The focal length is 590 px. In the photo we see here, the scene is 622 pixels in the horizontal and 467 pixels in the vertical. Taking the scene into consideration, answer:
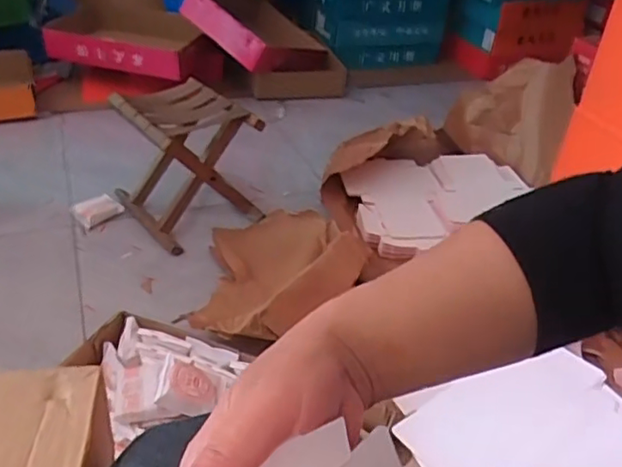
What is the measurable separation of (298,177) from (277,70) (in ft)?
1.57

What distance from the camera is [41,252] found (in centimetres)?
117.6

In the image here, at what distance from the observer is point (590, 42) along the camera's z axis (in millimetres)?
1307

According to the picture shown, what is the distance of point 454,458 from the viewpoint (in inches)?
29.12

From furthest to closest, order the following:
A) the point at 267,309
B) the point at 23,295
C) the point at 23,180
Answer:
1. the point at 23,180
2. the point at 23,295
3. the point at 267,309

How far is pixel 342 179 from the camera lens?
4.635 ft

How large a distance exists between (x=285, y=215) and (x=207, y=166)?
0.20 metres

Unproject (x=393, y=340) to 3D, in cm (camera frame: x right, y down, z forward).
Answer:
(4.0, 5.2, 28.8)

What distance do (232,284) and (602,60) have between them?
2.503ft

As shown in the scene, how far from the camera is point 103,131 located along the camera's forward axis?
5.370ft

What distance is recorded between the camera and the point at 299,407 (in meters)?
0.23

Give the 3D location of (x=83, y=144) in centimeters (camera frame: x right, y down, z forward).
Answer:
(-61.7, -24.2, 160.1)

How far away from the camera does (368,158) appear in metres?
1.45

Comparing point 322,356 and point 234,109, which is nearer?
point 322,356

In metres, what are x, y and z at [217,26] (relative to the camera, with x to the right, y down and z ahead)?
(-0.277, -0.617, 1.753)

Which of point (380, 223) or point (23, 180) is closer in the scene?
point (380, 223)

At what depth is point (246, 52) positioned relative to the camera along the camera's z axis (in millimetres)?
1762

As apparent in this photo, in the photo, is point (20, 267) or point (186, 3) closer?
point (20, 267)

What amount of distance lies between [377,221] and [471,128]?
44.4 cm

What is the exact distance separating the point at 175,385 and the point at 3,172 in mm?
1045

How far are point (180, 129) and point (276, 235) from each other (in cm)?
29.0

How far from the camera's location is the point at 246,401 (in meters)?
0.22

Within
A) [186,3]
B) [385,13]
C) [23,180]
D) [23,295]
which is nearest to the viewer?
[23,295]
